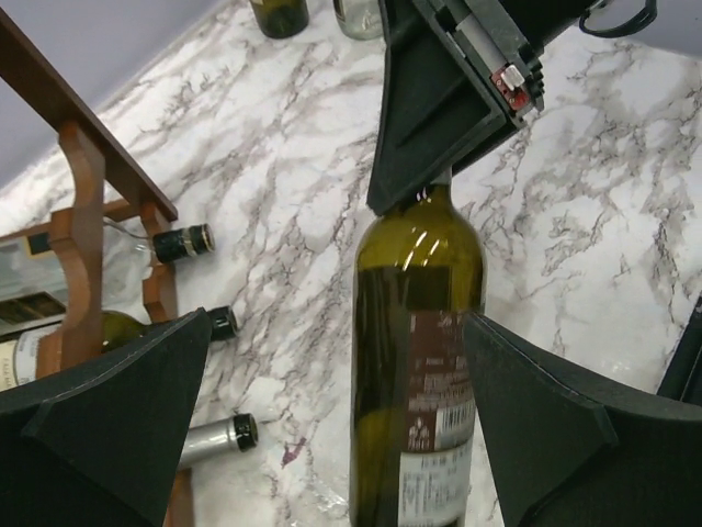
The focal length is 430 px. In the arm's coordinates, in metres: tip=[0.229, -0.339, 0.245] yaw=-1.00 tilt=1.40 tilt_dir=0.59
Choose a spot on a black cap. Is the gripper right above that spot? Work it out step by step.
Black cap: at (245, 423)
Where the gripper would land: (365, 392)
Gap right in the picture ≈ -0.103 m
Gap up in the picture ≈ 0.004 m
Picture right, in the arm's axes = (cos(yaw), sin(yaw)) = (cos(-1.00), sin(-1.00)) = (0.540, -0.841)
Picture up, in the arm's axes = (-sin(yaw), cos(yaw)) = (0.841, 0.540)
Move = gap right × picture right + gap up × picture up = -0.103 × (0.540, -0.841) + 0.004 × (0.841, 0.540) = (-0.052, 0.089) m
Goal = tip + move = (0.229, -0.339) + (-0.052, 0.089) = (0.177, -0.250) m
Distance to move = √((-0.052)² + 0.089²) = 0.103 m
Lined up (within 0.02 m)? 0.103 ≥ 0.02, so no
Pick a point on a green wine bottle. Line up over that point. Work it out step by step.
Green wine bottle: at (121, 328)
Where the gripper would land: (365, 392)
Gap right in the picture ≈ -0.215 m
Gap up in the picture ≈ 0.080 m
Picture right, in the arm's axes = (cos(yaw), sin(yaw)) = (cos(-1.00), sin(-1.00)) = (0.540, -0.841)
Picture up, in the arm's axes = (-sin(yaw), cos(yaw)) = (0.841, 0.540)
Move = gap right × picture right + gap up × picture up = -0.215 × (0.540, -0.841) + 0.080 × (0.841, 0.540) = (-0.049, 0.224) m
Goal = tip + move = (0.229, -0.339) + (-0.049, 0.224) = (0.180, -0.115) m
Distance to move = √((-0.049)² + 0.224²) = 0.229 m
Lined up already (within 0.02 m)? 0.229 ≥ 0.02, so no
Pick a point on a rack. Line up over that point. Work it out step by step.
Rack: at (99, 159)
Where the gripper would land: (365, 392)
Gap right in the picture ≈ -0.223 m
Gap up in the picture ≈ 0.201 m
Picture right, in the arm's axes = (cos(yaw), sin(yaw)) = (cos(-1.00), sin(-1.00)) = (0.540, -0.841)
Picture up, in the arm's axes = (-sin(yaw), cos(yaw)) = (0.841, 0.540)
Move = gap right × picture right + gap up × picture up = -0.223 × (0.540, -0.841) + 0.201 × (0.841, 0.540) = (0.049, 0.296) m
Goal = tip + move = (0.229, -0.339) + (0.049, 0.296) = (0.278, -0.043) m
Distance to move = √(0.049² + 0.296²) = 0.300 m
Lined up already (within 0.02 m)? 0.300 ≥ 0.02, so no
